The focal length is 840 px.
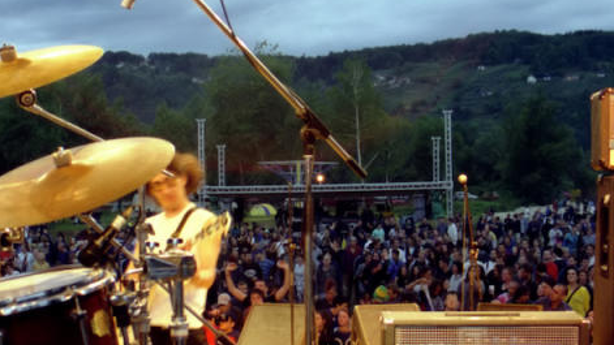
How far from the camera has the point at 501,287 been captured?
10.1 metres

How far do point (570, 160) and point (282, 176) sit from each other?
12.5m

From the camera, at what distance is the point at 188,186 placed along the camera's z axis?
3.92 metres

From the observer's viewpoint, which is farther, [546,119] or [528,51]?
[528,51]

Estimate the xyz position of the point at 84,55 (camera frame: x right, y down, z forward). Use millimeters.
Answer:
(-792, -417, 2943)

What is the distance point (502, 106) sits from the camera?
157ft

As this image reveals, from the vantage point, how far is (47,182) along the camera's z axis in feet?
8.08

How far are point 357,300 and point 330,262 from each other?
59 centimetres

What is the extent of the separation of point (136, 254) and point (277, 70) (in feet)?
93.7

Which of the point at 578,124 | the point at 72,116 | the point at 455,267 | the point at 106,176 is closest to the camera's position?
the point at 106,176

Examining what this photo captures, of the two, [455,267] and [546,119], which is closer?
[455,267]

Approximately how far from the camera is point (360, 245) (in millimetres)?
12475

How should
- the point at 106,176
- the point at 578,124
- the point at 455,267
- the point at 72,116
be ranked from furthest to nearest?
the point at 578,124, the point at 72,116, the point at 455,267, the point at 106,176

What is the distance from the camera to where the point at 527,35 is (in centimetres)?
5505

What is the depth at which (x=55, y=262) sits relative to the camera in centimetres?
1336

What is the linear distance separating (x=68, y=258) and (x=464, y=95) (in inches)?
1591

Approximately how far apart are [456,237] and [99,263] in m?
12.1

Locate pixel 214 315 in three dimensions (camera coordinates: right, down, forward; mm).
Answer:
(-937, 1448, 8363)

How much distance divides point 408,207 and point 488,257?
16442 mm

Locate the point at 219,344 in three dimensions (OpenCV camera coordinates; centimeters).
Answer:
(-71, 140, 675)

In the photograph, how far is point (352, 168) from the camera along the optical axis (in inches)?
105

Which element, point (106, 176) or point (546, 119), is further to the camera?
point (546, 119)

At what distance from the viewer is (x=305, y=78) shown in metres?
45.1
